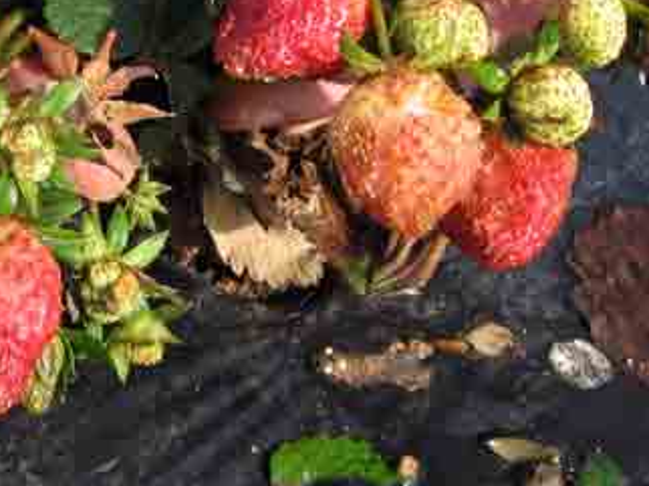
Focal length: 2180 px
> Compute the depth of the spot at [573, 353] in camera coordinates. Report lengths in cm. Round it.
43 cm
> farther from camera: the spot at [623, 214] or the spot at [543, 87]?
the spot at [623, 214]
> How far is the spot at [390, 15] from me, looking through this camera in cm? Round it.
37 cm
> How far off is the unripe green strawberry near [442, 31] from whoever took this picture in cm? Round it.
36 cm
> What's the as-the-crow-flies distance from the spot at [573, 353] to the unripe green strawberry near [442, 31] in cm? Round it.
10 cm
